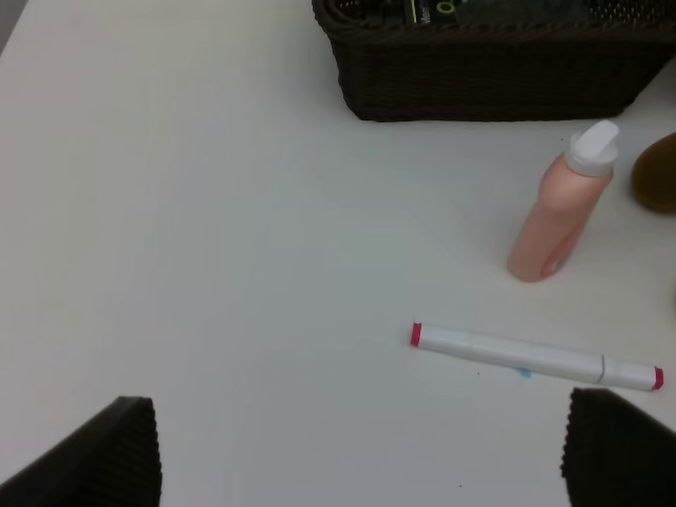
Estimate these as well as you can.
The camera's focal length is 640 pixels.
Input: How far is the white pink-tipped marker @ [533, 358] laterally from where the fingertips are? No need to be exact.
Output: 12 centimeters right.
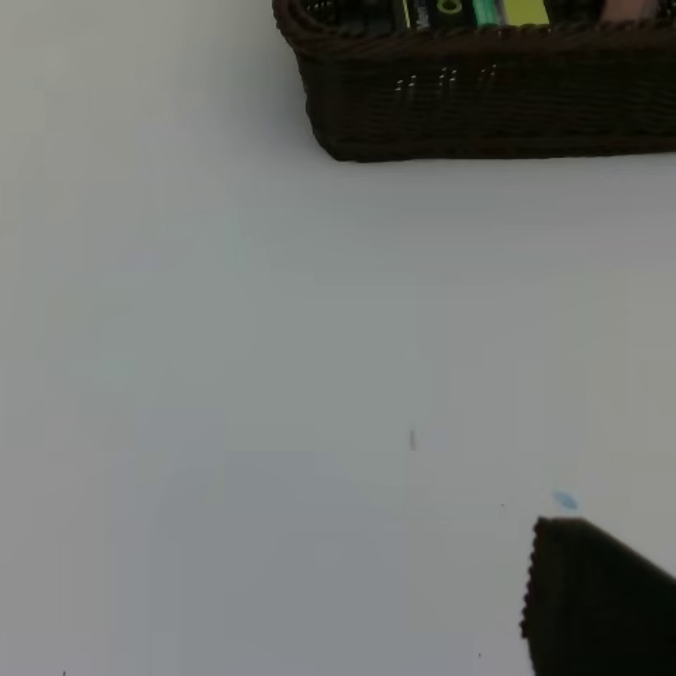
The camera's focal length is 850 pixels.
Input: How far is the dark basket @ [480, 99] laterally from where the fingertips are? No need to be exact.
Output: 14 centimeters right.
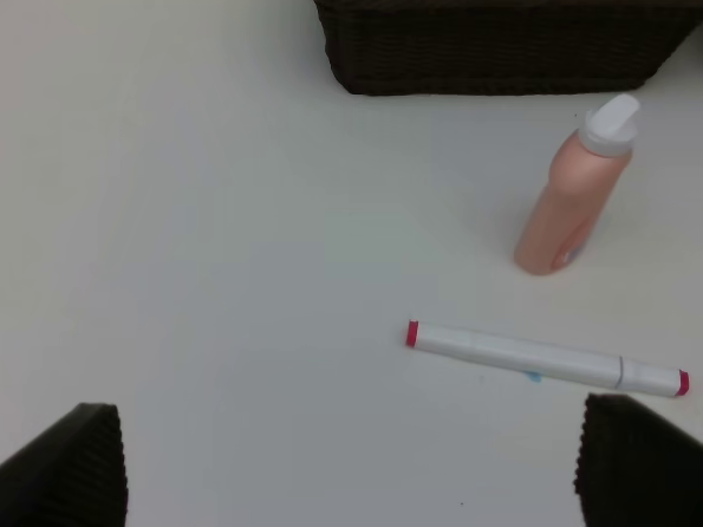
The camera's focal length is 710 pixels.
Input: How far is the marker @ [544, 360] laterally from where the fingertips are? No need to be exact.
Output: 12 centimeters right.
